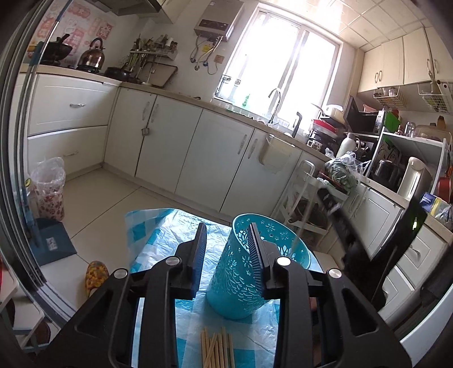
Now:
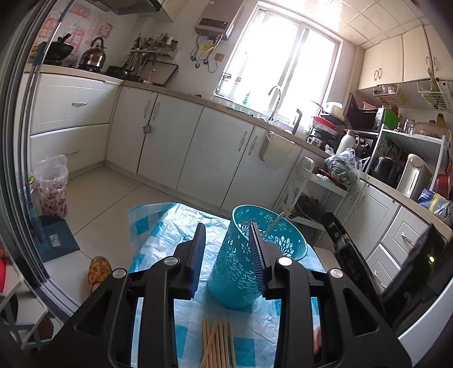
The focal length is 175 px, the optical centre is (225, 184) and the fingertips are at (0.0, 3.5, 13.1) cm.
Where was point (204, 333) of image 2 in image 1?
[203, 345]
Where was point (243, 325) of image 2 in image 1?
[243, 336]
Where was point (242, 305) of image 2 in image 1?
[242, 316]
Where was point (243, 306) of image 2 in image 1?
[243, 317]
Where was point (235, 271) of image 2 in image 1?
[235, 284]
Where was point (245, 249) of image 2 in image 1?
[246, 262]
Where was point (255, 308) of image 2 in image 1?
[255, 318]
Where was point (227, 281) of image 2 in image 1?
[227, 293]
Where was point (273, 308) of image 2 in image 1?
[273, 317]
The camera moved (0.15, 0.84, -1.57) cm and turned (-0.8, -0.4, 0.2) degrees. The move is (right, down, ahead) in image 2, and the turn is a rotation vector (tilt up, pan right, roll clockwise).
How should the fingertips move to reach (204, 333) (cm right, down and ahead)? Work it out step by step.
In image 1: (203, 345)
Lens distortion: too large to triangulate
Estimated depth ≈ 18.8 cm
Right of the camera ≈ -3.1 cm
Down from the camera ≈ 22.3 cm
From the fingertips = (right, down, depth) − fingertips = (-3.1, 22.3, 18.8) − (0.0, 3.5, 13.1) = (-3.1, 18.8, 5.7) cm
Between the fingers? no
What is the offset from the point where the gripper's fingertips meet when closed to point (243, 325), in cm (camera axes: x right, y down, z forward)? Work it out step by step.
In image 1: (243, 336)
Lens distortion: too large to triangulate
Estimated depth ≈ 22.2 cm
Right of the camera ≈ 3.0 cm
Down from the camera ≈ 23.9 cm
From the fingertips = (right, down, depth) − fingertips = (3.0, 23.9, 22.2) − (0.0, 3.5, 13.1) = (3.0, 20.4, 9.1) cm
Between the fingers? no
